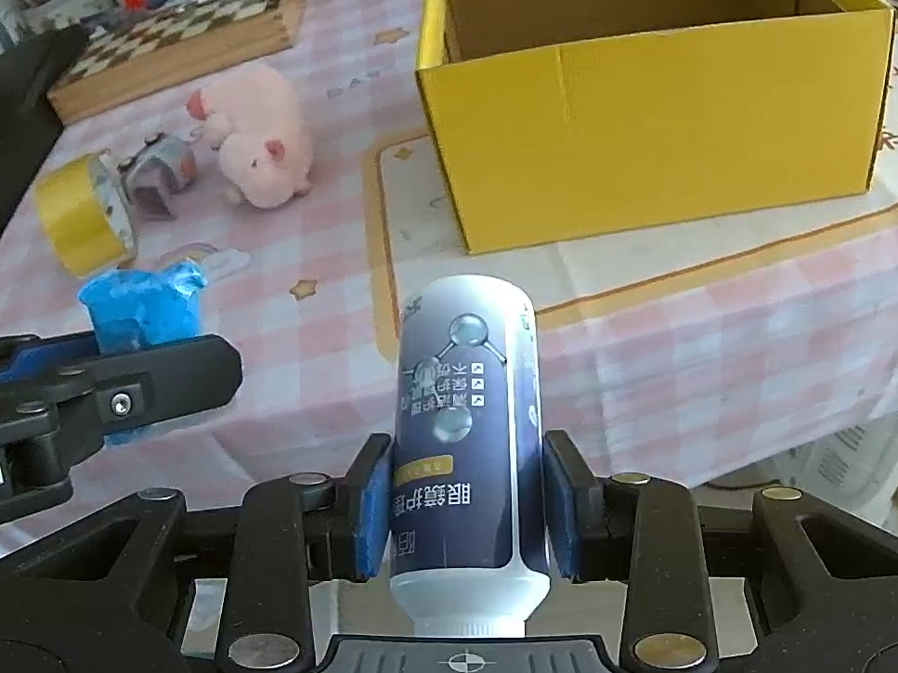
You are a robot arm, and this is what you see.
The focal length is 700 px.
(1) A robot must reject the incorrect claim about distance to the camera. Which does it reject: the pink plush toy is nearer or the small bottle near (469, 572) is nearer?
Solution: The pink plush toy is nearer.
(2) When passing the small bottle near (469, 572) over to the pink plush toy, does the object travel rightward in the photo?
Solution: No.
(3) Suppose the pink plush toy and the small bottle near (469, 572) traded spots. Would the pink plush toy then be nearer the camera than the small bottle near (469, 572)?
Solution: Yes.
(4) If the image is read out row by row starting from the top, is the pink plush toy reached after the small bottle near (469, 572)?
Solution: No.
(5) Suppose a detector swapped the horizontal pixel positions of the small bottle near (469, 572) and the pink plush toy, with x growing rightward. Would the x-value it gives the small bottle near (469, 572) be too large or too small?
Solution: Too small.
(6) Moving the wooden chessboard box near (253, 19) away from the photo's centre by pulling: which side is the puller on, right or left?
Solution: Left.
